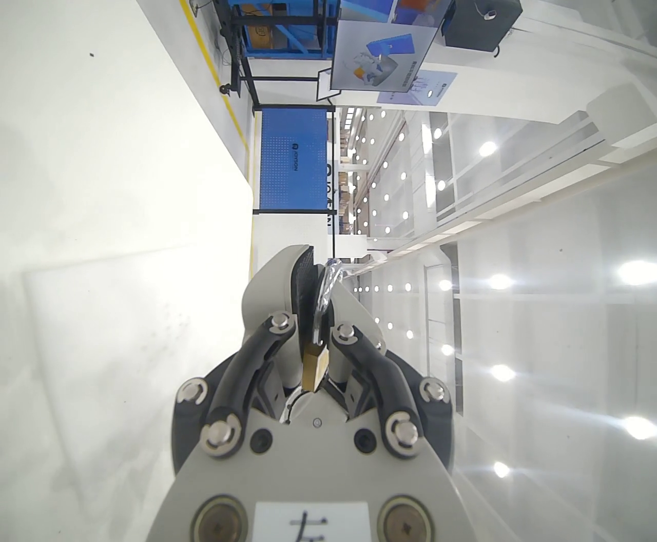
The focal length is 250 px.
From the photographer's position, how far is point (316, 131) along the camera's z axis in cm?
320.7

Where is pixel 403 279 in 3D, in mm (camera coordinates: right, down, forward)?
(3641, 360, 10668)

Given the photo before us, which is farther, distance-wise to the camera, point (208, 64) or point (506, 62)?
point (506, 62)

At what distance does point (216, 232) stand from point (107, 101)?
288 mm

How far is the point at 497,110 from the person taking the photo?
10.473 ft

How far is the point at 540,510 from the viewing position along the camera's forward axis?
5.336 metres

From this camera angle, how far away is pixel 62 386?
0.560ft

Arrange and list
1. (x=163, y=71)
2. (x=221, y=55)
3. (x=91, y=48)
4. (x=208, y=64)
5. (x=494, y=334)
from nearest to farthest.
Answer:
(x=91, y=48) → (x=163, y=71) → (x=208, y=64) → (x=221, y=55) → (x=494, y=334)

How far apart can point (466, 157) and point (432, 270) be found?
4.081m

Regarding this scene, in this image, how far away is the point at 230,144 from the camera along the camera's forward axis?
7.979 ft

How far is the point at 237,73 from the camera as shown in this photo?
215.2cm

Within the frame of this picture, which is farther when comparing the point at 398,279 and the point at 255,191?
the point at 398,279

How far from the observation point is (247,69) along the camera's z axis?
2.466 m

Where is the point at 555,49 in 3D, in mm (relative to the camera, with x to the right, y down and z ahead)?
(2845, -2682, 2550)

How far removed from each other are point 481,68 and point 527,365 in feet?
24.402

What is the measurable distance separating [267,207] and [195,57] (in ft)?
5.435

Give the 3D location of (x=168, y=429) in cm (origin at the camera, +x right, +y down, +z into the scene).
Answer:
(-20.8, 21.8, 32.4)

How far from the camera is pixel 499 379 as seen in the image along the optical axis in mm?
6941

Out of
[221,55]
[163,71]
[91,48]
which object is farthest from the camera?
[221,55]

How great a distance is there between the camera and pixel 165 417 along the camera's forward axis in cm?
31.6

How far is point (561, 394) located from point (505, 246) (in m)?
4.213

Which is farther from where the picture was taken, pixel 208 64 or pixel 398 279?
pixel 398 279

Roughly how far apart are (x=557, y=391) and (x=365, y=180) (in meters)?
9.563
